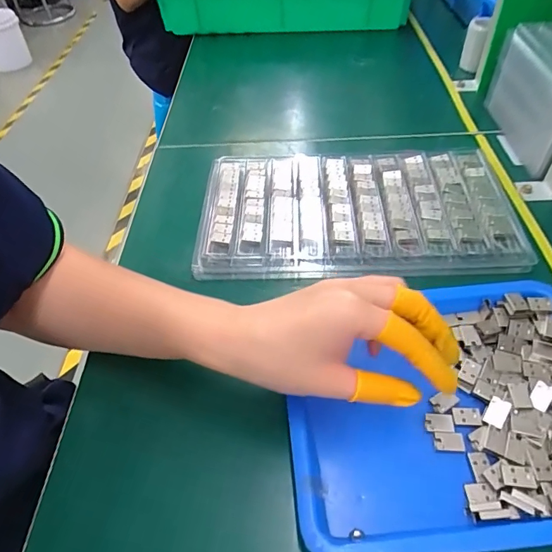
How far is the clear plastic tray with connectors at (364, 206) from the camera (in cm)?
42.5
